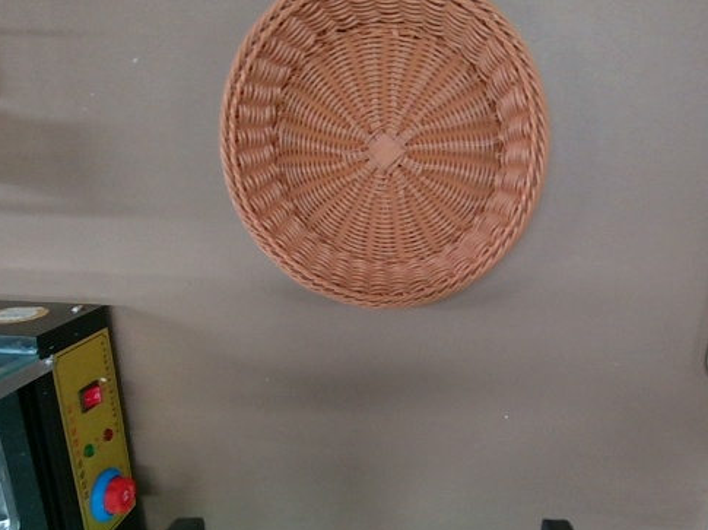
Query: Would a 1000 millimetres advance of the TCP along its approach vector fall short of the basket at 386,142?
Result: no
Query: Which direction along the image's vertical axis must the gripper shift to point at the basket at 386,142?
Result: up
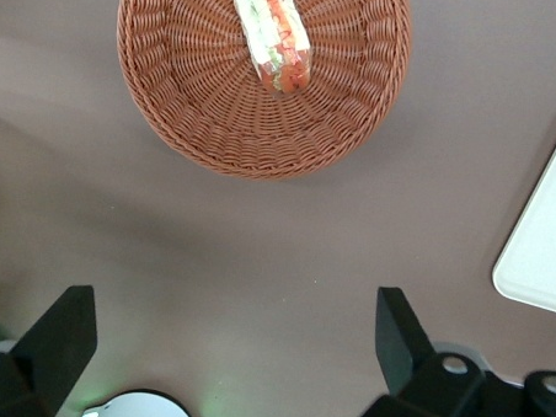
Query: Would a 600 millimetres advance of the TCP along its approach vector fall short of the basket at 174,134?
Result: no
